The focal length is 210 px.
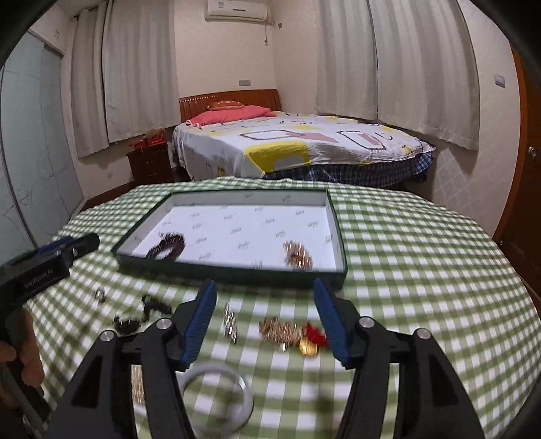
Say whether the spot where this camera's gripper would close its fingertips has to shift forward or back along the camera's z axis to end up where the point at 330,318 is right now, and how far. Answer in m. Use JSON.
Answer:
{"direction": "back", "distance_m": 0.041}

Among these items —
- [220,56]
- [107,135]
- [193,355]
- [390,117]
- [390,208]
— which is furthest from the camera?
[220,56]

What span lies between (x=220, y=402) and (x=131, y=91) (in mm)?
2704

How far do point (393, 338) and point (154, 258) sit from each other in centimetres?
26.2

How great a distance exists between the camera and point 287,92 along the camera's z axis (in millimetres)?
2372

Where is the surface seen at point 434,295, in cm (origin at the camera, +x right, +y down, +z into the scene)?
(22.2, 8.3, 19.1)

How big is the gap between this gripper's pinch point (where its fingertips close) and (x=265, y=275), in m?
0.092

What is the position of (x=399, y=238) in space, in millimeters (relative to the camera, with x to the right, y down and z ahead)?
(227, 12, 293)

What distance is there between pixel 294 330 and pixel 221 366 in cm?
7.8

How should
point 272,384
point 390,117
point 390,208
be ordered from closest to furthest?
point 272,384 < point 390,208 < point 390,117

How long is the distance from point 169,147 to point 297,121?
1629 mm

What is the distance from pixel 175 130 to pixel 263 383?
8.138ft

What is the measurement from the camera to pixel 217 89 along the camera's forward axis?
85.81 inches

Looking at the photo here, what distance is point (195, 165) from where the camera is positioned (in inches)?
48.12

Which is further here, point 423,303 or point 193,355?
point 423,303

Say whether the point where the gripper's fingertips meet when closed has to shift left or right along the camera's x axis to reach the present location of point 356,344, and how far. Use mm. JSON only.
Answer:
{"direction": "right", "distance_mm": 34}

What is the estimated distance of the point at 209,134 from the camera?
98.9 cm

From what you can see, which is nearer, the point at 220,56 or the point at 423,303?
the point at 423,303

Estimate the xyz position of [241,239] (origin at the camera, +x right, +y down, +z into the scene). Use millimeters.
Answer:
(-35, 12, 320)

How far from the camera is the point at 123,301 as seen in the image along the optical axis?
8.71 inches

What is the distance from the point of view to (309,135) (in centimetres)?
77.0

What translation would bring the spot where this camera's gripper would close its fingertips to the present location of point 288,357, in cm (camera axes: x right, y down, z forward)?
(2.2, 8.0, 3.6)

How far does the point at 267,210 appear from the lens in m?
0.389

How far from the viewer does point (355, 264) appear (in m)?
0.258

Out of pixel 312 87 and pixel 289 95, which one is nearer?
pixel 312 87

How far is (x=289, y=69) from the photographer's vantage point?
211.9cm

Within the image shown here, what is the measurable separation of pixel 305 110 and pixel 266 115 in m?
0.553
